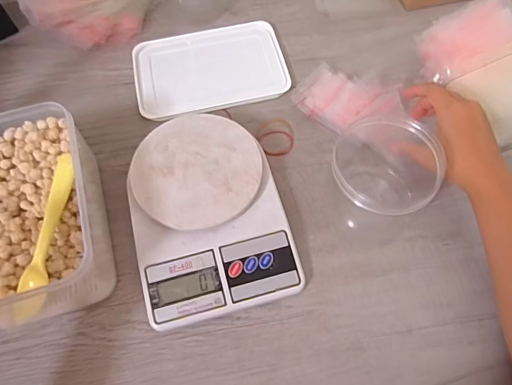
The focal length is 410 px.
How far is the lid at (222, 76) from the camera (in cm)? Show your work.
Edges: (134, 86), (284, 57)
True span across the view ≈ 19.7 cm
Apparent span = √((284 - 134)² + (86 - 57)²) = 153 px
Depth = focal length · true span / apparent span = 410 · 19.7 / 153 = 52.8 cm
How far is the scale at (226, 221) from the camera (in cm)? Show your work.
Edges: (175, 117), (231, 312)
True span across the view ≈ 20.8 cm
Apparent span = √((231 - 175)² + (312 - 117)²) = 203 px
Depth = focal length · true span / apparent span = 410 · 20.8 / 203 = 42.0 cm
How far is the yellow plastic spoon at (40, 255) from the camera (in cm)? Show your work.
Edges: (66, 153), (23, 321)
True span across the view ≈ 16.6 cm
Apparent span = √((66 - 23)² + (321 - 153)²) = 173 px
Depth = focal length · true span / apparent span = 410 · 16.6 / 173 = 39.3 cm
